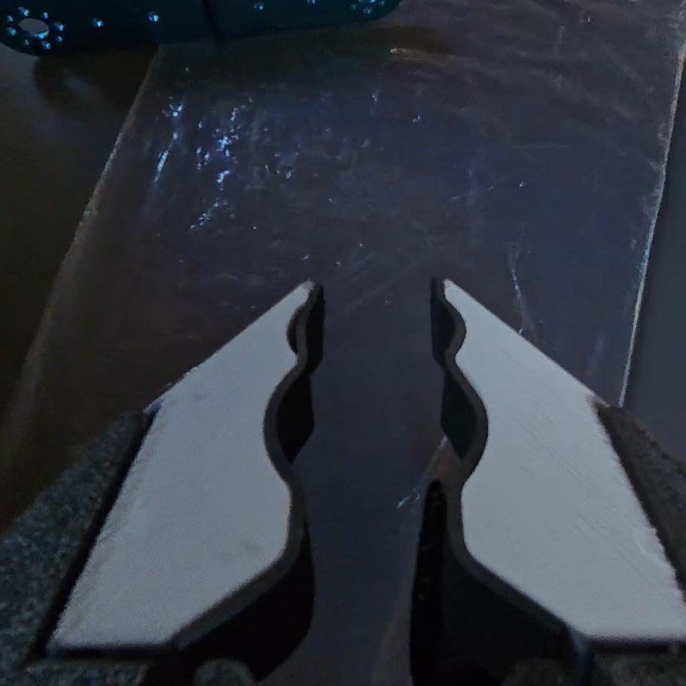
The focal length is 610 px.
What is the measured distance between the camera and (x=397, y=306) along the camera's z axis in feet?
0.618

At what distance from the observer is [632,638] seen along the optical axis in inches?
2.38

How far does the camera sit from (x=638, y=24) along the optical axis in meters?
0.214

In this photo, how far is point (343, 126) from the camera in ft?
0.666

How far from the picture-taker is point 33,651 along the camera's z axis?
0.210 ft

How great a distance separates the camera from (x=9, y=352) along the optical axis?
184 millimetres

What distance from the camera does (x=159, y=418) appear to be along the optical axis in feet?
0.312
